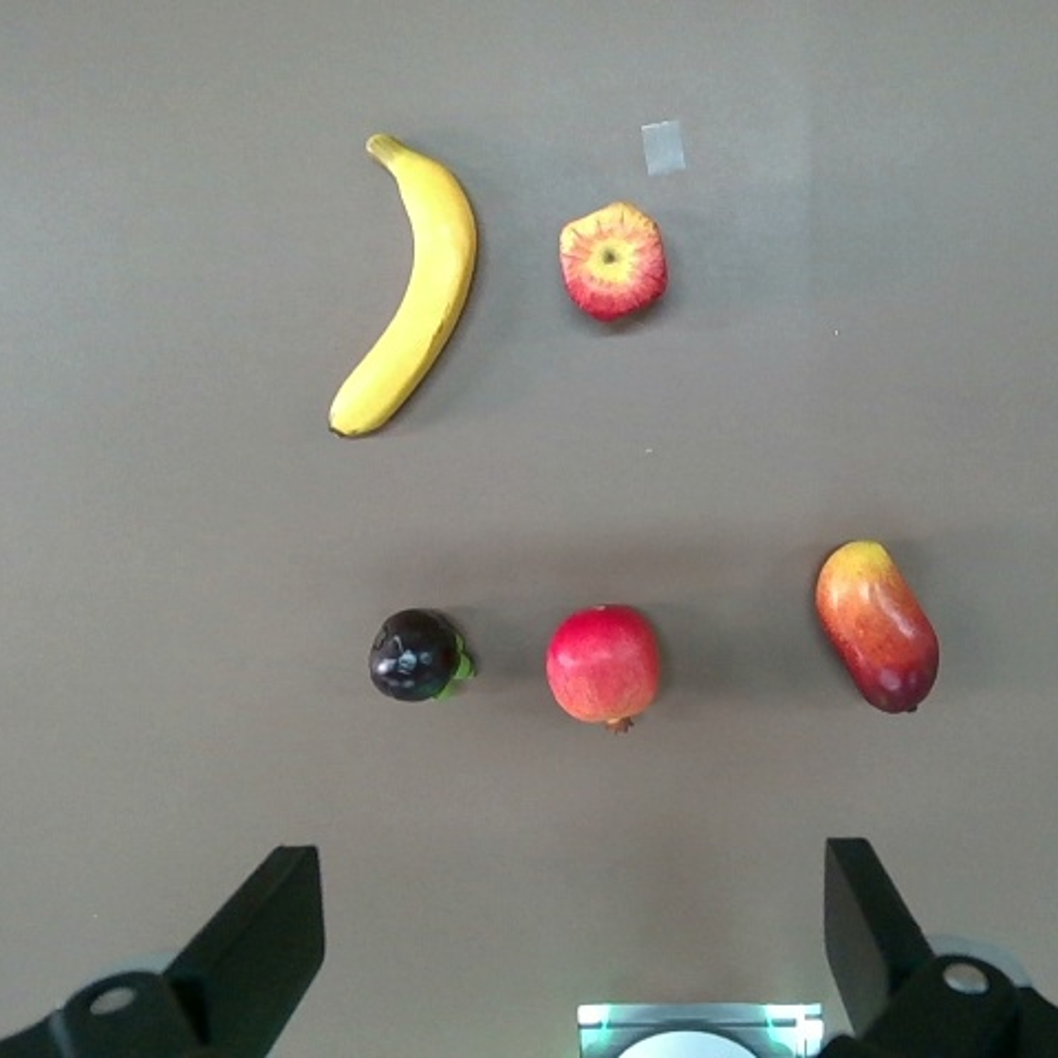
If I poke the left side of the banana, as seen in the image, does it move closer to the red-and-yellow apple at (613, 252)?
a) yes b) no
a
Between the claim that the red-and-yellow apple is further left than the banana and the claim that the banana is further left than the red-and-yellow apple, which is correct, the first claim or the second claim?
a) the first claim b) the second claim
b
